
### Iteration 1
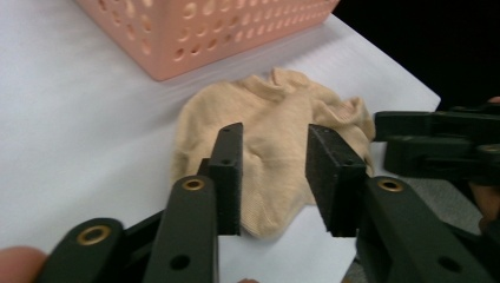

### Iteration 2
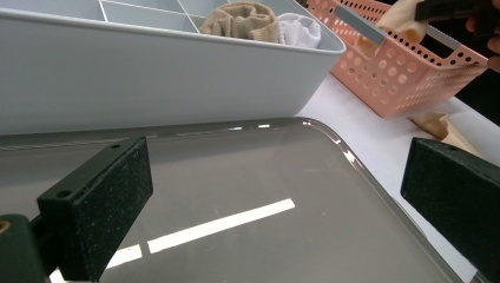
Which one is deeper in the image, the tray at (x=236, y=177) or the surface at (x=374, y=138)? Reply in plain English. In this photo, of the surface at (x=374, y=138) and the tray at (x=236, y=177), the more distant one is the surface at (x=374, y=138).
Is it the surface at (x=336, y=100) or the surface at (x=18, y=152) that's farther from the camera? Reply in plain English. From the camera's viewpoint, the farther of the surface at (x=336, y=100) and the surface at (x=18, y=152) is the surface at (x=336, y=100).
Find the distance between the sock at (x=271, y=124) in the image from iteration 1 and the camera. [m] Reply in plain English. The camera depth at the sock at (x=271, y=124) in the image from iteration 1 is 0.16 m.
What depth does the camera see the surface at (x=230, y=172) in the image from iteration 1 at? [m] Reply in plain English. From the lens, the surface at (x=230, y=172) in the image from iteration 1 is about 0.07 m away.
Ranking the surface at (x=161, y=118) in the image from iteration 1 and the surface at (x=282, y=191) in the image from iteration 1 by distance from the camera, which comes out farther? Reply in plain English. Seen from the camera, of the surface at (x=161, y=118) in the image from iteration 1 and the surface at (x=282, y=191) in the image from iteration 1 the further one is the surface at (x=161, y=118) in the image from iteration 1.
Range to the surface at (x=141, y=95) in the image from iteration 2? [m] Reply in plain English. The z-distance from the camera to the surface at (x=141, y=95) in the image from iteration 2 is 0.15 m.
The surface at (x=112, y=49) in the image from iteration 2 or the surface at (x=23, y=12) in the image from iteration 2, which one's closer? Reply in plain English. Looking at the surface at (x=23, y=12) in the image from iteration 2 and the surface at (x=112, y=49) in the image from iteration 2, what sits nearer the lens is the surface at (x=23, y=12) in the image from iteration 2.
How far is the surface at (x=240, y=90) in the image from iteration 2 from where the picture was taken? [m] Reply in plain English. Along the camera's viewing axis, the surface at (x=240, y=90) in the image from iteration 2 is 0.19 m out.
